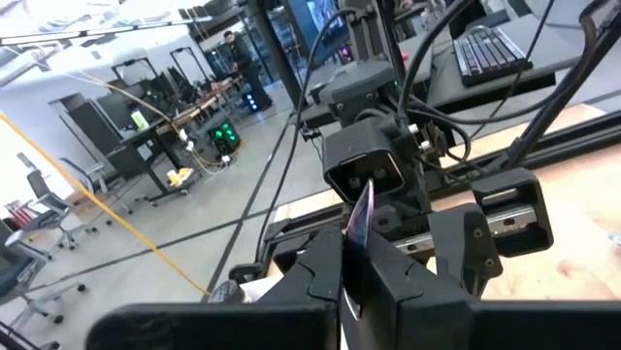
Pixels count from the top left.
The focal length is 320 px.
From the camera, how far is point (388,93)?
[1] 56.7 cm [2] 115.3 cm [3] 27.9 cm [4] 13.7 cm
3
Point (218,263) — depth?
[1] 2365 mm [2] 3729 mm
1
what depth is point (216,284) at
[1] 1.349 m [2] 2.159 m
2
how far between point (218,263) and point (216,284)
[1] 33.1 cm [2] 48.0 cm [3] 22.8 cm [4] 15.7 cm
3
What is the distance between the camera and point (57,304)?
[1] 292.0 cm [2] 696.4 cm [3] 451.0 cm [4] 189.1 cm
1
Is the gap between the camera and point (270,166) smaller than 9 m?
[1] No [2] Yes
2
